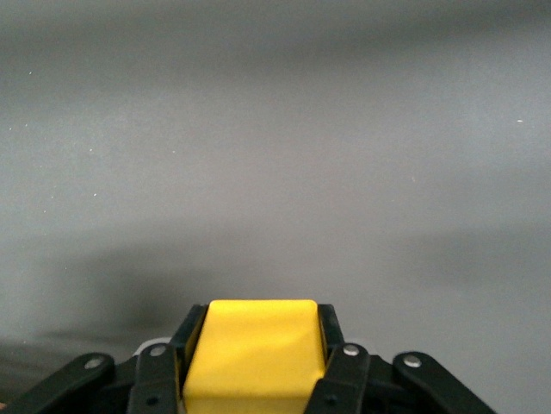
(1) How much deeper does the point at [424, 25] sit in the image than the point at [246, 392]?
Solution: 25.1 centimetres
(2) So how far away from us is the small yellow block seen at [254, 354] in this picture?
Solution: 12.0 centimetres
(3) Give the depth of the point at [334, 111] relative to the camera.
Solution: 38.1 centimetres
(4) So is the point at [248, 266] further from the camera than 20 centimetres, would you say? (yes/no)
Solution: Yes
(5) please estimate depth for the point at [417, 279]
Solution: 41.2 centimetres
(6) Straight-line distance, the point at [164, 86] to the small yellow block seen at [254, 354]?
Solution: 35.6 centimetres
